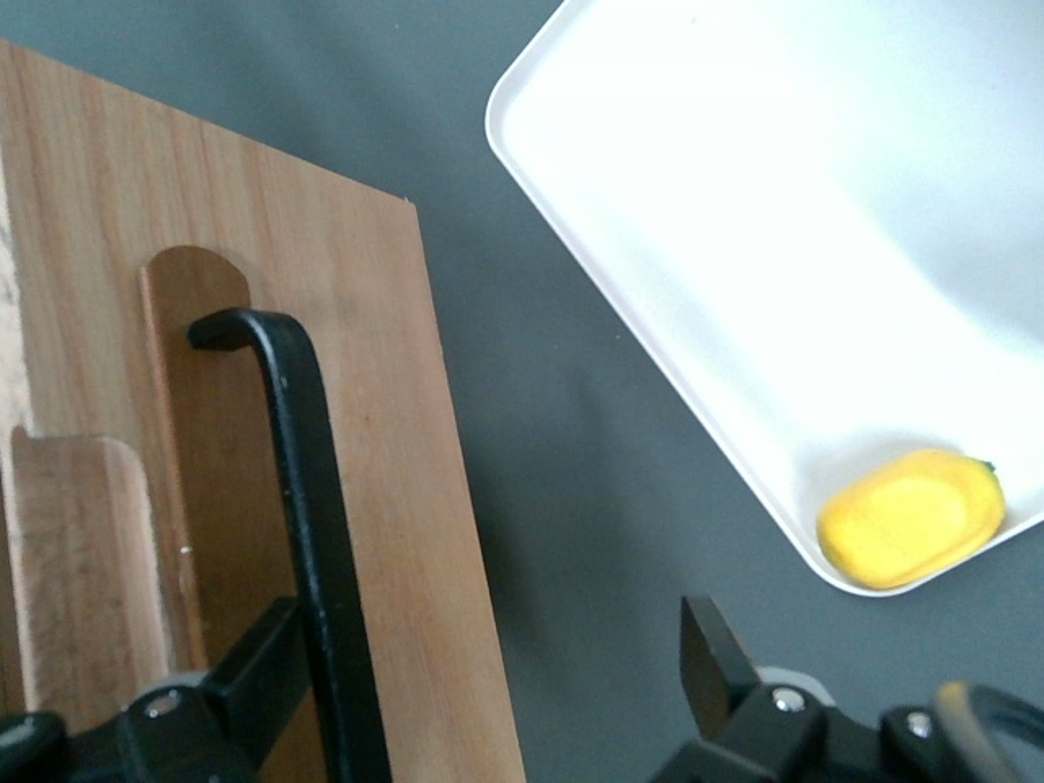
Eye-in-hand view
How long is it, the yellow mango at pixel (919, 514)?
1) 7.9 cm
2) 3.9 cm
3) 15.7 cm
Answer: 1) 7.9 cm
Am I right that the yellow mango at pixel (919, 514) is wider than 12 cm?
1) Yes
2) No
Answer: 2) No
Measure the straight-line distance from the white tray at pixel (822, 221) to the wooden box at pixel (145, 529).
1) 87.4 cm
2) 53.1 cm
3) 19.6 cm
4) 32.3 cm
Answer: 4) 32.3 cm
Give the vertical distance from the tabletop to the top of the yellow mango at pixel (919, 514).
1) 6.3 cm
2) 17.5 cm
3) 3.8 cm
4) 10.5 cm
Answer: 3) 3.8 cm
